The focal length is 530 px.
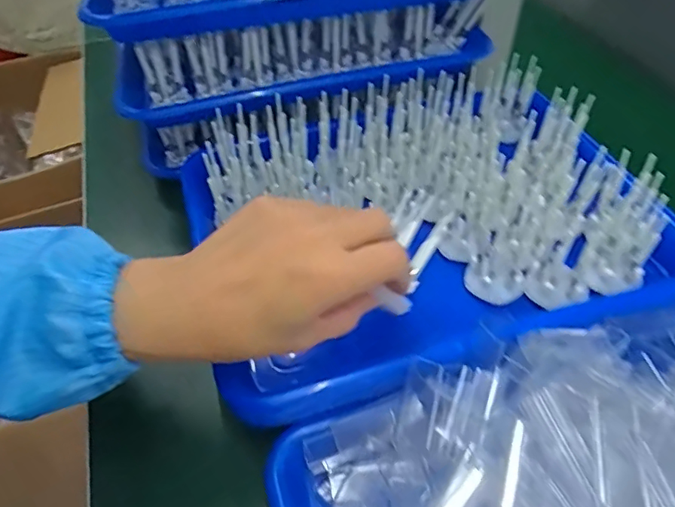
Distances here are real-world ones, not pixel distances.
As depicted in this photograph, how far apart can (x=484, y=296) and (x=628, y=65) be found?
3.131ft

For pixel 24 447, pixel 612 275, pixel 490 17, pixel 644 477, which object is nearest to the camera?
pixel 644 477

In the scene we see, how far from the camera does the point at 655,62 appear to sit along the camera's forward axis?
46.71 inches

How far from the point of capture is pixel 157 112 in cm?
42.4

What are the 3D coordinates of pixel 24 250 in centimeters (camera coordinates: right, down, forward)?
(-16.4, -0.2, 26.6)

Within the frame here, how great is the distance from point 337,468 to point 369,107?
0.271 metres

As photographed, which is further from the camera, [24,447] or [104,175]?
[104,175]

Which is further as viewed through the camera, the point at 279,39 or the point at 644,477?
the point at 279,39

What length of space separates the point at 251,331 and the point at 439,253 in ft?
0.585

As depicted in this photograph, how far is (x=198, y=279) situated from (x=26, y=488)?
1.518 feet

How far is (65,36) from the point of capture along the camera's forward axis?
1.181 meters

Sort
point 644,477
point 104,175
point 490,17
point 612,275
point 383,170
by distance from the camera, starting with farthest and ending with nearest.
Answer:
1. point 104,175
2. point 490,17
3. point 383,170
4. point 612,275
5. point 644,477

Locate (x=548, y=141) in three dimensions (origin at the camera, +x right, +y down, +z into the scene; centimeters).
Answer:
(16.1, -8.5, 41.2)

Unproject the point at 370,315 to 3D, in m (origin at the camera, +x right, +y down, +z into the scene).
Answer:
(0.023, 0.044, 0.371)

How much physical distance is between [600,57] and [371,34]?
0.818 m

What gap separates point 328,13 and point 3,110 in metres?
0.958

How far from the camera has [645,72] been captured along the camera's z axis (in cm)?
109.6

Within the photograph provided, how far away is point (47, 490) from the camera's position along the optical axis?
0.567 meters

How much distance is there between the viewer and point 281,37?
17.37 inches

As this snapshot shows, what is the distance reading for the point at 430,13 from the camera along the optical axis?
0.457m

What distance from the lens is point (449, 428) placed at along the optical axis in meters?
0.287

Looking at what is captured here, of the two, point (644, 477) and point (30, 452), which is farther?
point (30, 452)

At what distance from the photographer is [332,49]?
0.464 m
